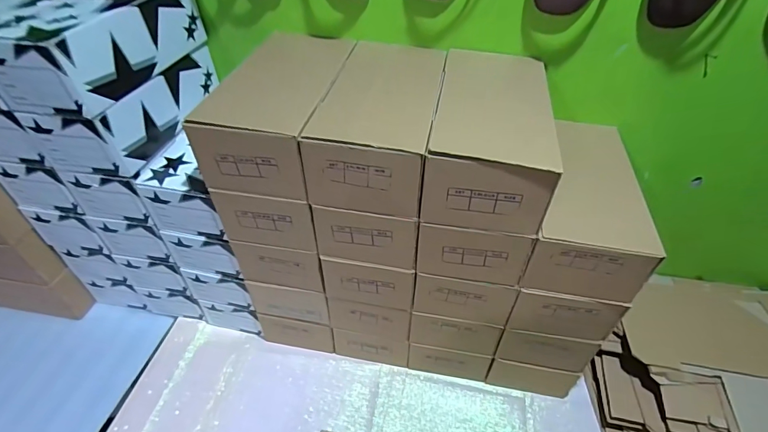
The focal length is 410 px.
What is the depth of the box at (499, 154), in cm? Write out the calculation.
Edge pixels: (490, 53), (490, 231)
True size ≈ 23.4 cm
Size in the image = 231 - 53 = 178 px
Depth = focal length · true size / size in the image = 410 · 23.4 / 178 = 53.9 cm
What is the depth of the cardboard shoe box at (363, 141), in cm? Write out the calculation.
Edge pixels: (381, 43), (353, 210)
True size ≈ 23.1 cm
Size in the image = √((381 - 353)² + (210 - 43)²) = 169 px
Depth = focal length · true size / size in the image = 410 · 23.1 / 169 = 56.0 cm
